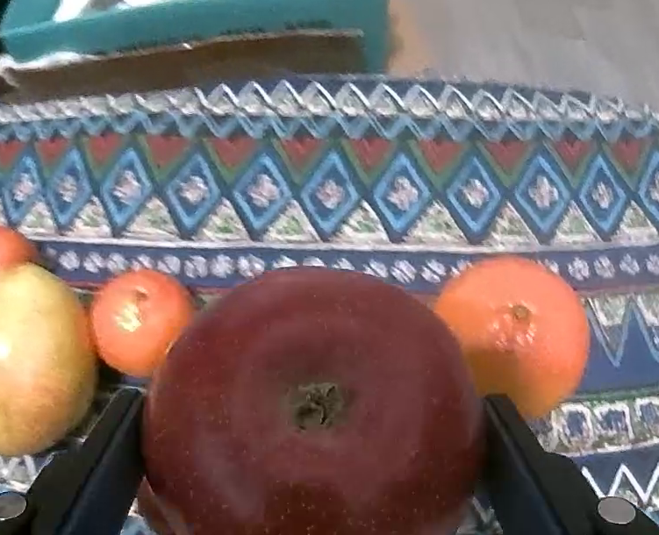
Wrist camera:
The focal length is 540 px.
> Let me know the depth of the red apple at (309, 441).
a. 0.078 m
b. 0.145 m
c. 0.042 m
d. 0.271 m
a
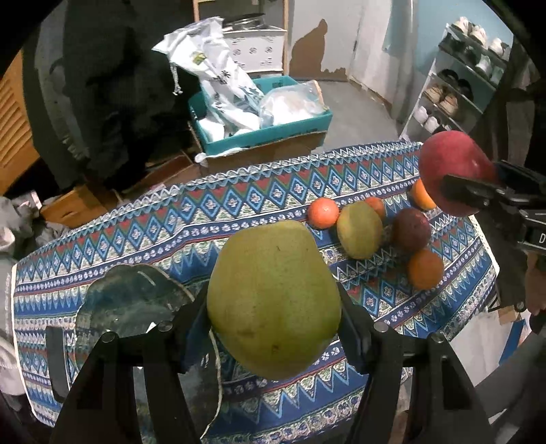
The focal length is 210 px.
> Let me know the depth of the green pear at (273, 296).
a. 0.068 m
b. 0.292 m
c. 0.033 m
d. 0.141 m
a
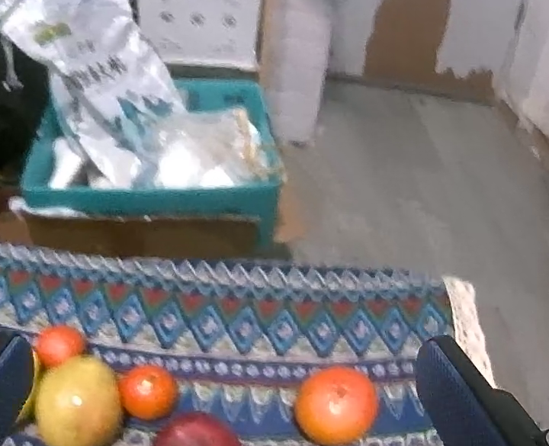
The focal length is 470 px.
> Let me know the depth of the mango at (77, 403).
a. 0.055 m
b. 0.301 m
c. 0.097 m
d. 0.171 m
b
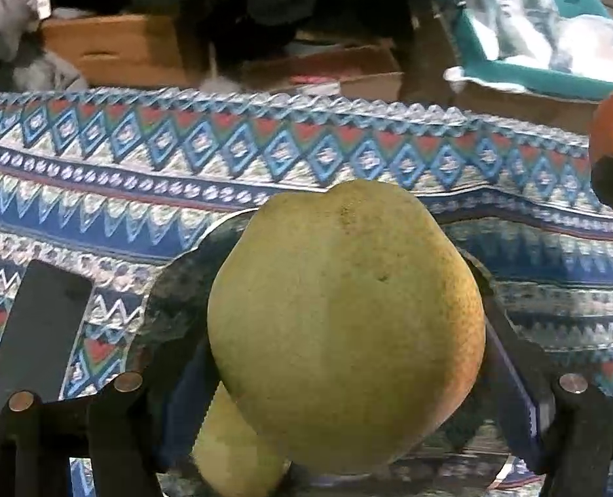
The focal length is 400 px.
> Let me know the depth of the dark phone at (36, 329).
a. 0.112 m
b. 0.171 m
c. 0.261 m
c
